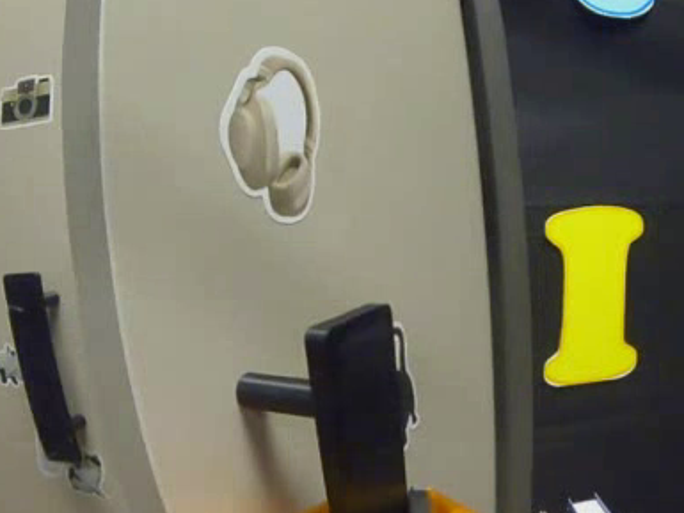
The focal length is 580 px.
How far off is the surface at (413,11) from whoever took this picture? 14.2 cm
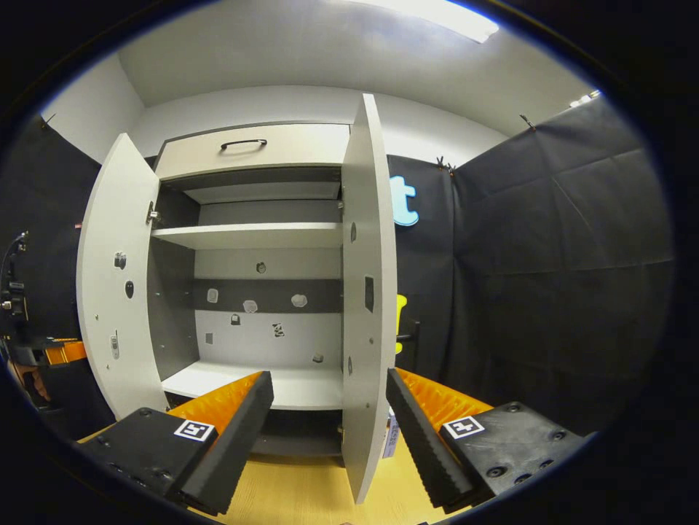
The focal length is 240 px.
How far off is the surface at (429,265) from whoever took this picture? 49.5 cm
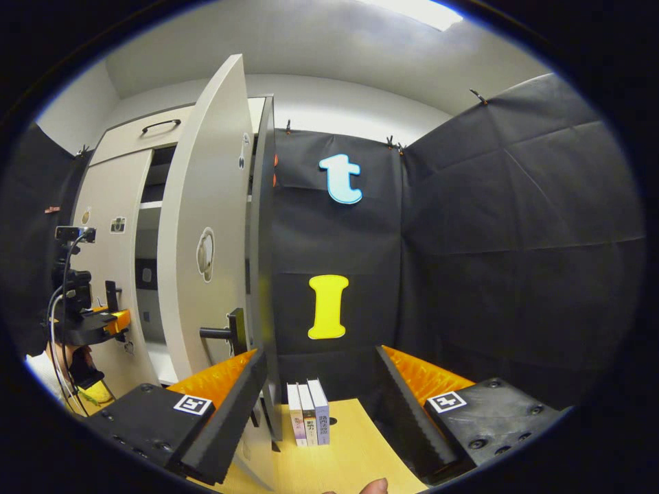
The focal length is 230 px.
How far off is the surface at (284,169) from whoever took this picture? 40.9 cm
